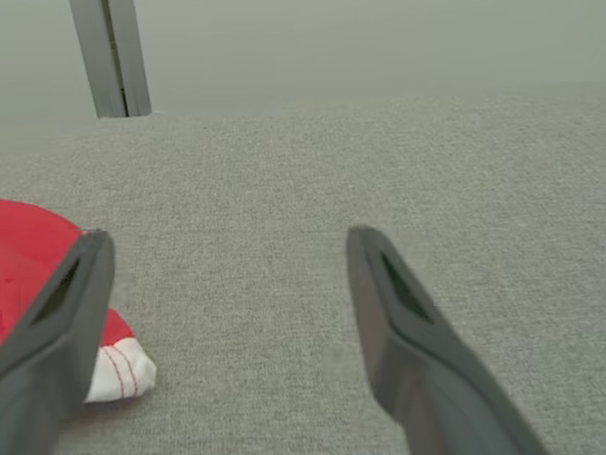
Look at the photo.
Depth reading at the spot at pixel (336, 339)? About 24.3 centimeters.
The spot at pixel (390, 355) — depth? About 8.7 centimeters.
farther from camera: the spot at pixel (523, 386) or the spot at pixel (81, 454)? The spot at pixel (523, 386).
Give the depth of the spot at pixel (332, 389) relative to the camera. About 22.3 centimeters.
